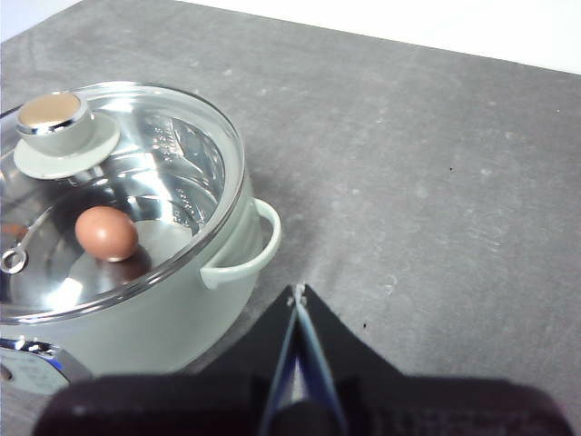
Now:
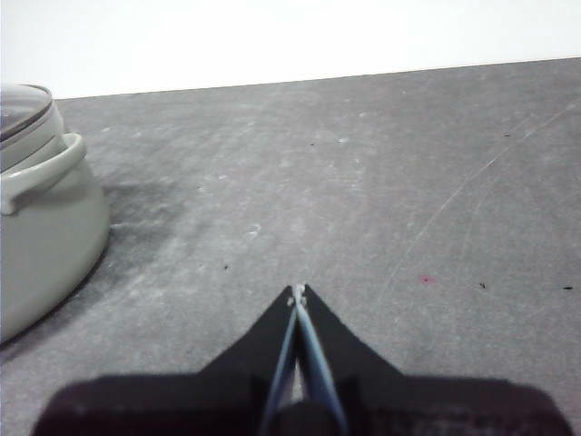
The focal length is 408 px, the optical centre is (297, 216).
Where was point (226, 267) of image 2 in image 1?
[364, 326]
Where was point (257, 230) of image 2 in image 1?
[393, 284]
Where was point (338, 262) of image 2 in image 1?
[474, 356]
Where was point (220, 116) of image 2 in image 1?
[348, 88]
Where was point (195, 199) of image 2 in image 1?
[330, 217]
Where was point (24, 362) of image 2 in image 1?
hidden
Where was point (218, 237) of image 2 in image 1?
[355, 281]
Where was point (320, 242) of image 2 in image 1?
[457, 322]
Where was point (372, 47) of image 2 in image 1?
[536, 35]
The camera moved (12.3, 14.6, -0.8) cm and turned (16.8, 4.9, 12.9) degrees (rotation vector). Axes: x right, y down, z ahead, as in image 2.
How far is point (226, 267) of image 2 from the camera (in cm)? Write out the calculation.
Match in image 1: (364, 326)
Lens distortion: small
Without the rotation = (364, 326) rotated by (-16.8, -4.9, -12.9) degrees = (375, 449)
Parallax in y = 449 − 267 = 182 px
Pixels from centre = 449 − 216 = 233 px
Depth = (focal length × move down − pixels from centre × move ahead) ÷ parallax = (408 × 14.6 − 233 × (-0.8)) ÷ 182 = (5956.8 − (-186.4)) ÷ 182 = 6143.2 ÷ 182 = 33.8 cm
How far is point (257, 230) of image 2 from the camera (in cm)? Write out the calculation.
Match in image 1: (393, 284)
Lens distortion: small
Without the rotation = (393, 284) rotated by (-16.8, -4.9, -12.9) degrees = (391, 392)
Parallax in y = 392 − 230 = 162 px
Pixels from centre = 392 − 216 = 176 px
Depth = (focal length × move down − pixels from centre × move ahead) ÷ parallax = (408 × 14.6 − 176 × (-0.8)) ÷ 162 = (5956.8 − (-140.8)) ÷ 162 = 6097.6 ÷ 162 = 37.6 cm
